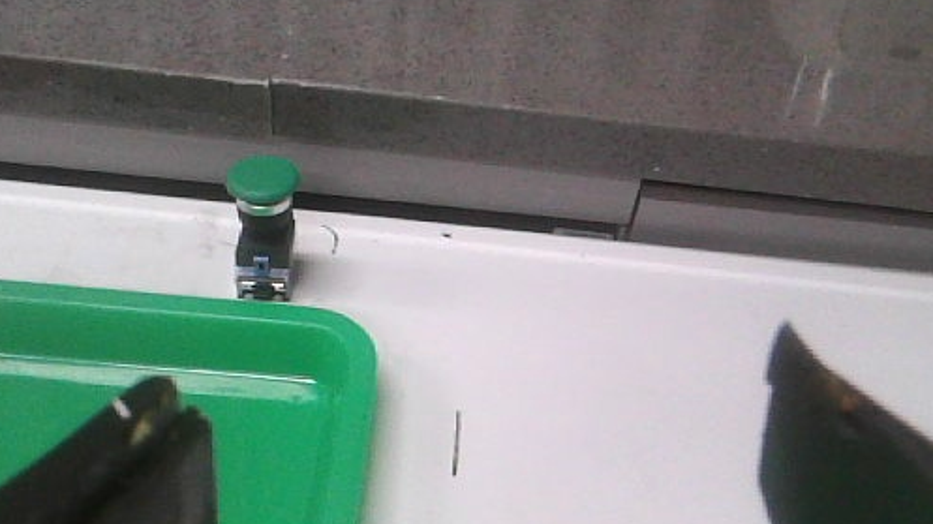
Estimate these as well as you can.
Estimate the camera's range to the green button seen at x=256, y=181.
480 mm
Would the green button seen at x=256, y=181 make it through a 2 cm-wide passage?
Nope
